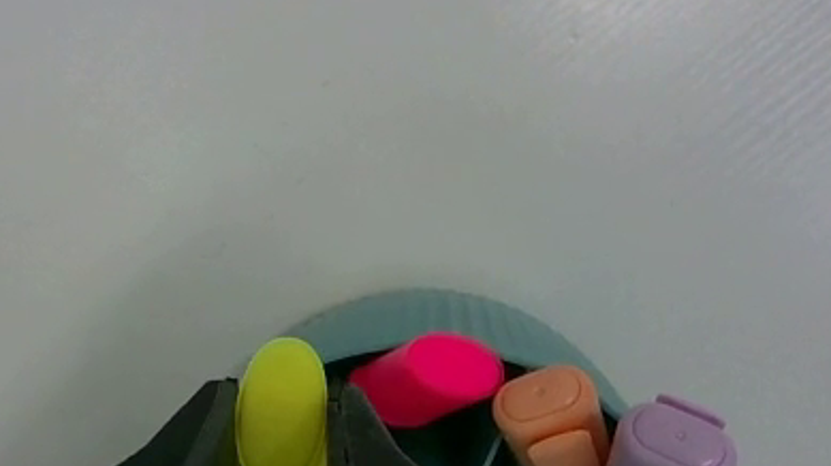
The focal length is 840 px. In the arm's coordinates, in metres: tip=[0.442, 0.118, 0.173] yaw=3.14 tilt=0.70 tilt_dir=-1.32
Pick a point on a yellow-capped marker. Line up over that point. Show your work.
Yellow-capped marker: at (280, 398)
Where the gripper would land: (277, 406)
Error right in the picture: about 0.001 m
Error up in the picture: about 0.002 m
Picture right, in the arm's axes = (cos(yaw), sin(yaw)) = (cos(3.14), sin(3.14)) = (-1.000, 0.002)
Picture up, in the arm's axes = (-sin(yaw), cos(yaw)) = (-0.002, -1.000)
Move = error right * picture right + error up * picture up = 0.001 * (-1.000, 0.002) + 0.002 * (-0.002, -1.000) = (-0.001, -0.002) m
Target = tip + move = (0.442, 0.118) + (-0.001, -0.002) = (0.441, 0.116) m
Length of the move = sqrt((-0.001)^2 + (-0.002)^2) = 0.002 m
Lined up to begin with (within 0.02 m)? 0.002 < 0.02, so yes
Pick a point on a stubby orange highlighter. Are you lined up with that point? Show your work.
Stubby orange highlighter: at (547, 409)
Where the gripper would land: (277, 406)
Error right in the picture: about 0.050 m
Error up in the picture: about -0.014 m
Picture right, in the arm's axes = (cos(yaw), sin(yaw)) = (cos(3.14), sin(3.14)) = (-1.000, 0.002)
Picture up, in the arm's axes = (-sin(yaw), cos(yaw)) = (-0.002, -1.000)
Move = error right * picture right + error up * picture up = 0.050 * (-1.000, 0.002) + (-0.014) * (-0.002, -1.000) = (-0.050, 0.014) m
Target = tip + move = (0.442, 0.118) + (-0.050, 0.014) = (0.392, 0.132) m
Length of the move = sqrt((-0.050)^2 + 0.014^2) = 0.052 m
Lined up (within 0.02 m)? 0.052 >= 0.02, so no
